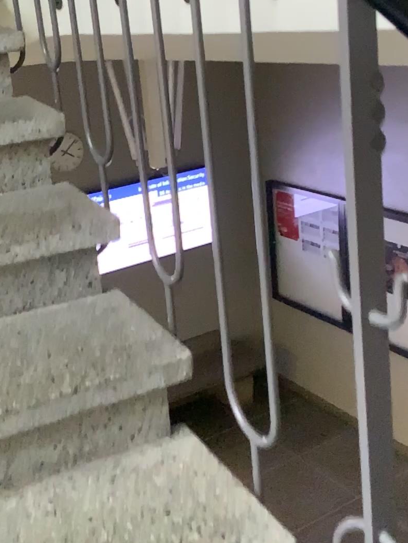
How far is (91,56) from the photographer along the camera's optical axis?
70.1 inches

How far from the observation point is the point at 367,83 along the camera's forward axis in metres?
0.84

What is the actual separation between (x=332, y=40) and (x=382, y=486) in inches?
39.4

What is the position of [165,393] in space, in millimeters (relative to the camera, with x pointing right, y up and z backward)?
(-66, -206, -1421)

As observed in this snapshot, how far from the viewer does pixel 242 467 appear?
135 cm

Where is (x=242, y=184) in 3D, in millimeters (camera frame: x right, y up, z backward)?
(55, 123, -1154)

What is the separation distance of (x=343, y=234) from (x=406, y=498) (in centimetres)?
31

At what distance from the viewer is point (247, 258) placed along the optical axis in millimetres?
1169

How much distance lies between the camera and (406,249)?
2.95ft

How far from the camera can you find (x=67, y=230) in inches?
61.0

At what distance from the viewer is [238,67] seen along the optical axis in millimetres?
1081

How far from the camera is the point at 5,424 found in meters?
1.27

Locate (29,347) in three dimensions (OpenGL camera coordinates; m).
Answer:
(-0.30, -0.13, -1.42)

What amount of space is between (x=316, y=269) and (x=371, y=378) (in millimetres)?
142

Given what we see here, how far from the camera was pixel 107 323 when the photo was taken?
1489 mm
